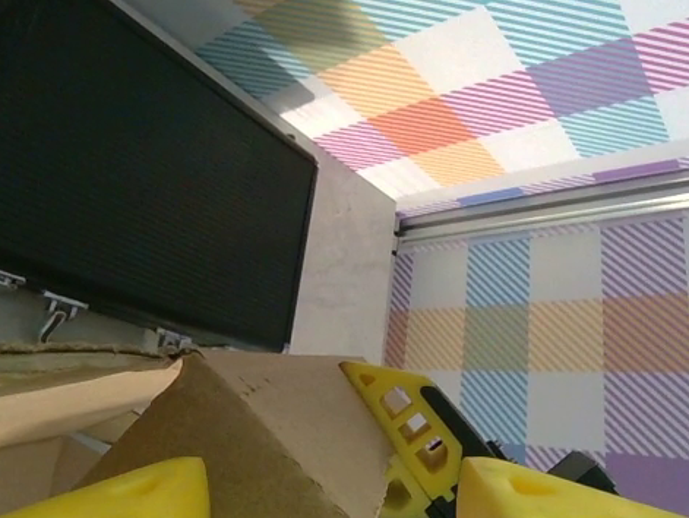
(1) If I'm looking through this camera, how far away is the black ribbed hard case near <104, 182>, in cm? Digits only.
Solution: 38.1
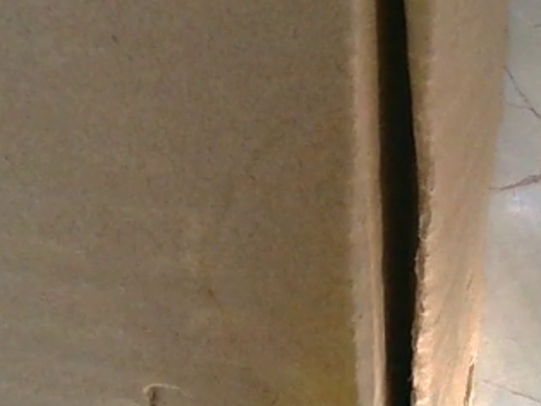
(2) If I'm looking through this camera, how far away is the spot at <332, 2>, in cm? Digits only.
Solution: 9.3
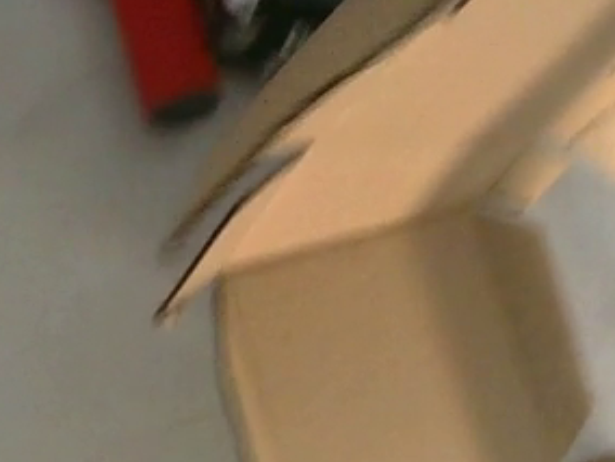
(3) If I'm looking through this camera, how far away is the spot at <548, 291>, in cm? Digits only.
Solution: 52.9
